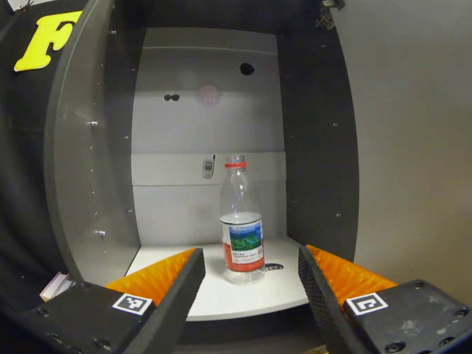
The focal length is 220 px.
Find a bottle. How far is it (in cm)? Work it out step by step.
Position in the image: (241, 222)
Opposite edges: (219, 217), (260, 213)
Apparent size = sqrt((260 - 219)^2 + (217 - 213)^2) = 41 px
Actual size ≈ 5.8 cm
Depth = focal length * actual size / apparent size = 220 * 5.8 / 41 = 31.1 cm
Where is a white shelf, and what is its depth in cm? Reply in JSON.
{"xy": [239, 295], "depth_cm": 25.2}
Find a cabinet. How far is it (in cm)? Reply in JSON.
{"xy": [99, 156], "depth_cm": 25.9}
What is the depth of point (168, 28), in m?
0.48
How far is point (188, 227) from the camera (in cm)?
45.3
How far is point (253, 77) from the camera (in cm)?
52.0
